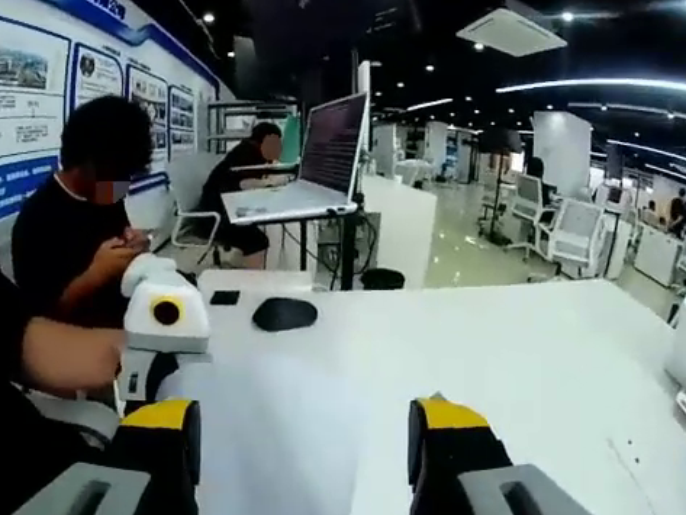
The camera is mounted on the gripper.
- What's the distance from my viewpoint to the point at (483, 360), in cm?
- 39.9 centimetres
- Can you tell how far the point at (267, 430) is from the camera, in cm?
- 26.9 centimetres
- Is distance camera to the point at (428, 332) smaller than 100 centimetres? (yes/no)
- Yes
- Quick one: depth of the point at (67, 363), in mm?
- 248 millimetres
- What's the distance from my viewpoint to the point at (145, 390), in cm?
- 17.2 centimetres
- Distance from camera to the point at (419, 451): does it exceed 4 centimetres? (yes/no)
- Yes
